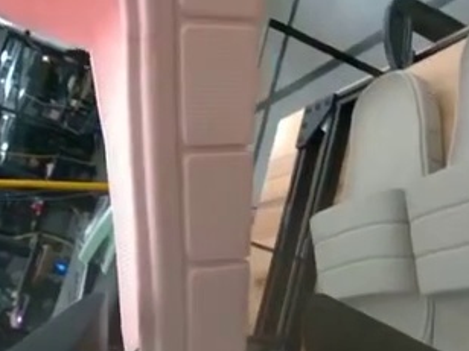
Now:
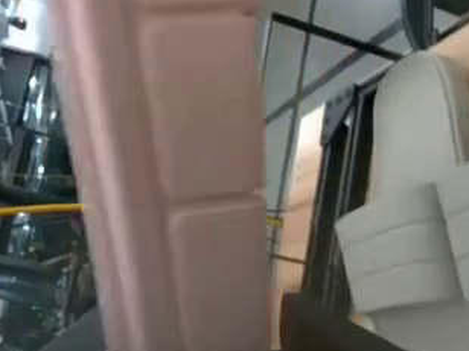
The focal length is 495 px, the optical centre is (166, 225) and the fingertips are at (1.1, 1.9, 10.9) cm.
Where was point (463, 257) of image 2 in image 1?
[422, 255]
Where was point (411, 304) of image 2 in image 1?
[374, 294]
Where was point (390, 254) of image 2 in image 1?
[357, 249]
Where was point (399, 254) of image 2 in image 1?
[366, 250]
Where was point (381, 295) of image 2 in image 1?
[347, 285]
